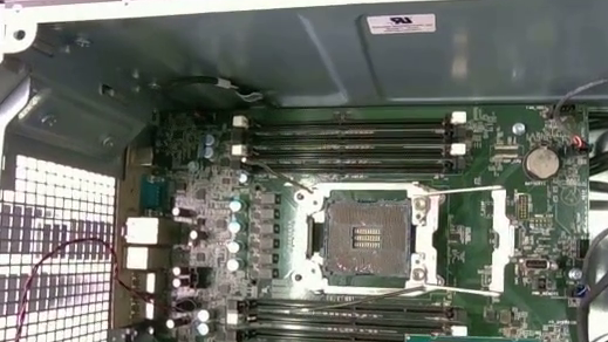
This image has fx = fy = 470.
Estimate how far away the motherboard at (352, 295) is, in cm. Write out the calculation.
Real size ≈ 27.4 cm
Edges: (155, 298), (582, 292)
Size in pixels = √((582 - 155)² + (298 - 292)²) = 427 px
Depth = focal length × real size / size in pixels = 470 × 27.4 / 427 = 30.2 cm
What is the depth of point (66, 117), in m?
0.231
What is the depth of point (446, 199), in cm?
29.6
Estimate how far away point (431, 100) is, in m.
0.294
